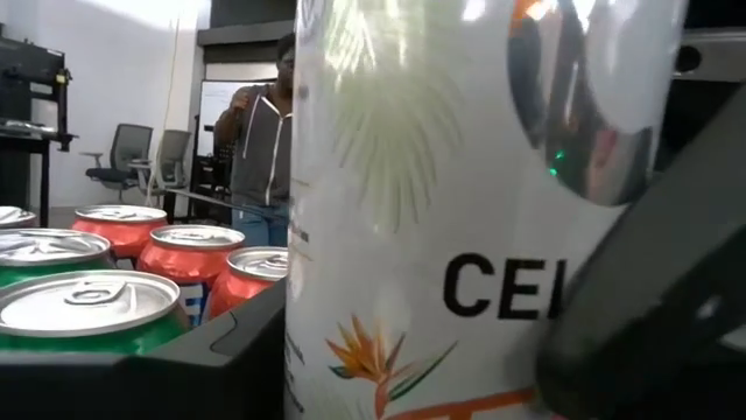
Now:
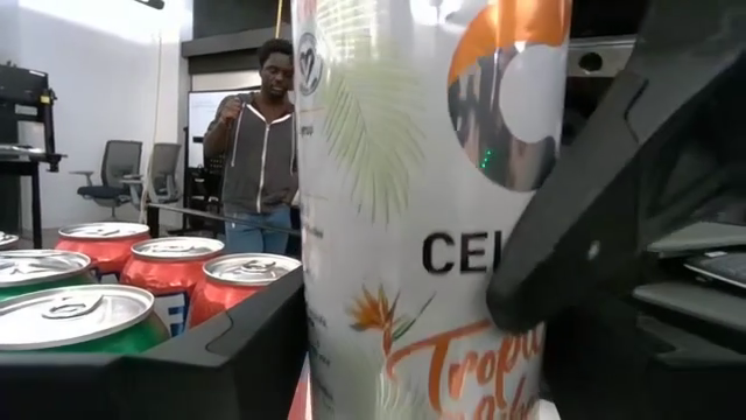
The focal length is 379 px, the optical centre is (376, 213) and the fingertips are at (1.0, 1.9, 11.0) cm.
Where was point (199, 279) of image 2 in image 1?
[222, 270]
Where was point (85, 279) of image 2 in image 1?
[105, 263]
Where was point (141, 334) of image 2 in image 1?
[167, 327]
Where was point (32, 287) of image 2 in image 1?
[53, 268]
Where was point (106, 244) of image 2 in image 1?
[123, 227]
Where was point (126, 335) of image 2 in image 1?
[152, 328]
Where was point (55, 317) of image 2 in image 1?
[78, 303]
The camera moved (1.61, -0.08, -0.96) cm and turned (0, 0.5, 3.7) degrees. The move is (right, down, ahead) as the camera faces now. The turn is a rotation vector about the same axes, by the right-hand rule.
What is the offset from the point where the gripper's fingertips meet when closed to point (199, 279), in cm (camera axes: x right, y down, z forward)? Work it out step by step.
Same point in image 1: (222, 270)
Lens distortion: small
Corrected for the turn = (222, 270) rotated by (0, -0.5, -3.7) degrees = (222, 280)
Parallax in x = 222 - 199 = 23 px
Pixels from centre = 222 - 376 = -154 px
Depth = (focal length * move right - pixels from centre * move ahead) / parallax = (379 * 1.61 - (-154) * (-0.96)) / 23 = (610.19 - 147.84) / 23 = 462.35 / 23 = 20.1 cm
Right of the camera = (x - centre x) * depth / focal length = (199 - 376) * 20.1 / 379 = -9.4 cm
Down from the camera = (y - centre y) * depth / focal length = (279 - 213) * 20.1 / 379 = 3.5 cm
Offset = (right, down, depth) - fingertips = (-9.4, 3.5, 20.1) - (1.0, 1.9, 11.0) = (-10.4, 1.6, 9.1) cm
Would closing now pinch that exact spot? no
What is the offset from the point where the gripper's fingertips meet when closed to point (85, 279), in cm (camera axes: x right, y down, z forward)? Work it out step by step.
Same point in image 1: (105, 263)
Lens distortion: small
Corrected for the turn = (105, 263) rotated by (0, -0.5, -3.7) degrees = (104, 281)
Parallax in x = 104 - 85 = 19 px
Pixels from centre = 104 - 376 = -272 px
Depth = (focal length * move right - pixels from centre * move ahead) / parallax = (379 * 1.61 - (-272) * (-0.96)) / 19 = (610.19 - 261.12) / 19 = 349.07 / 19 = 18.4 cm
Right of the camera ~ -14.3 cm
Down from the camera ~ 3.2 cm
Offset = (right, down, depth) - fingertips = (-14.3, 3.2, 18.4) - (1.0, 1.9, 11.0) = (-15.3, 1.3, 7.4) cm
Would closing now pinch that exact spot? no
